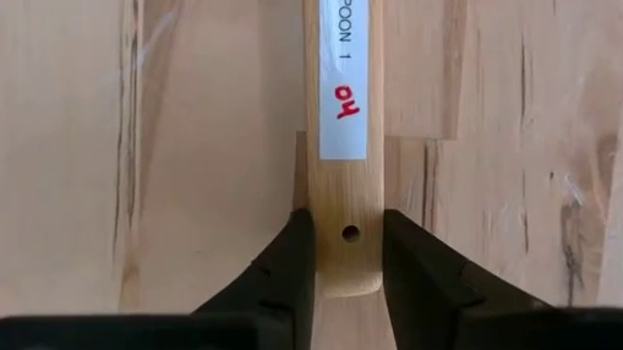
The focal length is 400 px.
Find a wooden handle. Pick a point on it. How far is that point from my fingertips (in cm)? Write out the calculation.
Where the fingertips would meet: at (351, 225), depth ≈ 10.9 cm
Wooden handle: at (343, 3), depth ≈ 9.4 cm
Ahead = object depth − fingertip depth = 9.4 − 10.9 = -1.5 cm
Right of the fingertips ≈ -0.3 cm
Down from the fingertips ≈ -5.5 cm
Straight-line distance = √(ahead² + right² + down²) = √((-1.5)² + (-0.3)² + (-5.5)²) = 5.7 cm
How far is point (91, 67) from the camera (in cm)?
10.1
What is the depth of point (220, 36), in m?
0.100
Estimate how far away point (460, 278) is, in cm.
6.8
